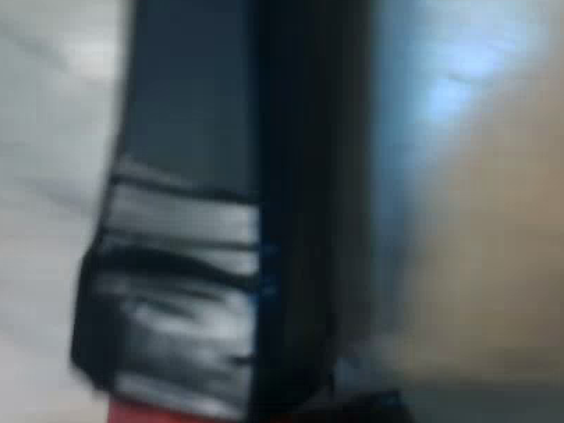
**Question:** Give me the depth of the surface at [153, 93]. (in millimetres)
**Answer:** Roughly 86 mm.

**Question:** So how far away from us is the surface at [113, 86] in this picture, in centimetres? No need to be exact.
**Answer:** Roughly 12 cm.

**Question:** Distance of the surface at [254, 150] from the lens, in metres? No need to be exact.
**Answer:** Roughly 0.08 m.

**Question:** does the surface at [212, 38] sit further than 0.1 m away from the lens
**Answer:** No.

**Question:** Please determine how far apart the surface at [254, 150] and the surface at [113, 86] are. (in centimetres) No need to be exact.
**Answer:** Roughly 4 cm.

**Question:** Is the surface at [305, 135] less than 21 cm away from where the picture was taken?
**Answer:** Yes.

